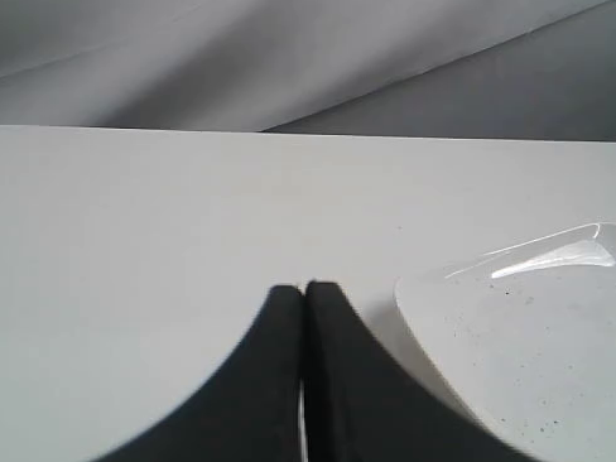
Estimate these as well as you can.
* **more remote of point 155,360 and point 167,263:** point 167,263
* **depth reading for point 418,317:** 40.2 cm
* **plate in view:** yes
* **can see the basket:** no
